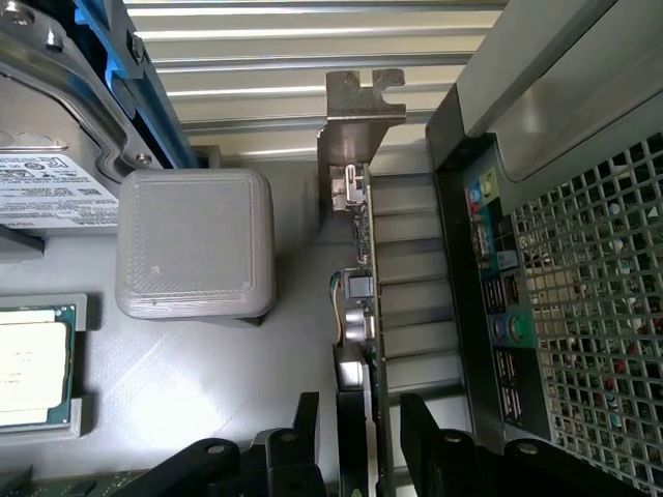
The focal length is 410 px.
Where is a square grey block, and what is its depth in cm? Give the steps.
Pixel: (196, 242)
Opposite edges: (117, 244), (274, 244)
Span in pixels = 274 − 117 = 157 px
Actual span ≈ 2.9 cm
Depth = focal length × actual span ÷ span in pixels = 410 × 2.9 ÷ 157 = 7.6 cm
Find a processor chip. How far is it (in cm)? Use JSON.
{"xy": [31, 363], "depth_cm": 18.1}
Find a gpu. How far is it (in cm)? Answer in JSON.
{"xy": [366, 280], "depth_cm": 13.5}
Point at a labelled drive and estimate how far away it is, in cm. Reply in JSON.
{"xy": [51, 185], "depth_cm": 13.8}
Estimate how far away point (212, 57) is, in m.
0.24
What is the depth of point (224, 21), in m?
0.25
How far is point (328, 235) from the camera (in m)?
0.22
